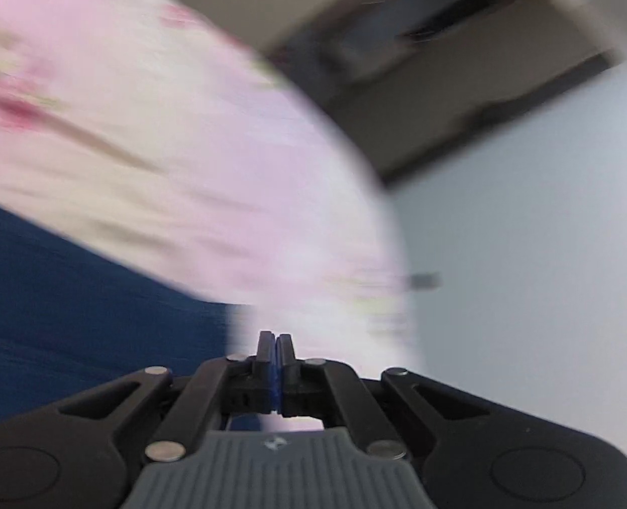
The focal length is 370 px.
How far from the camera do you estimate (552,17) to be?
1582 millimetres

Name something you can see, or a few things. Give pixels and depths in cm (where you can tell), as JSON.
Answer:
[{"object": "dark doorway", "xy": [472, 4]}, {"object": "bed cover", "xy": [181, 167], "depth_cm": 30.5}, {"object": "pale wall", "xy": [558, 242], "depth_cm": 139.0}, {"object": "pants", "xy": [5, 297], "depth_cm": 15.2}]

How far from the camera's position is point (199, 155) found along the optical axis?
1.087ft

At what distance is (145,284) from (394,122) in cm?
207.2

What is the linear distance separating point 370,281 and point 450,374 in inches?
44.81

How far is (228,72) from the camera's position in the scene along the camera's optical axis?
0.43 metres

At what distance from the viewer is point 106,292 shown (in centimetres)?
21.1

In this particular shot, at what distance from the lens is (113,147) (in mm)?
246

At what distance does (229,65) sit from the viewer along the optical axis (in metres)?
0.45

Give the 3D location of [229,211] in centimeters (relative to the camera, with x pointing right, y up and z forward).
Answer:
(-7.7, 4.0, 34.2)

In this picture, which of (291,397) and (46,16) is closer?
(291,397)

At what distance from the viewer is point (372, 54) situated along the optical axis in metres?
3.70

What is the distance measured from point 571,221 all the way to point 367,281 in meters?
1.36

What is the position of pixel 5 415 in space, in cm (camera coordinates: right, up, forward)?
(-15.3, -8.3, 12.9)

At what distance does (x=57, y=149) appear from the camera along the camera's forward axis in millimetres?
205

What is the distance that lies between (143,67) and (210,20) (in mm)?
1268

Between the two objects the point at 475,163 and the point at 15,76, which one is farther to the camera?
the point at 475,163

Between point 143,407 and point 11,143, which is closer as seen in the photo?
point 143,407
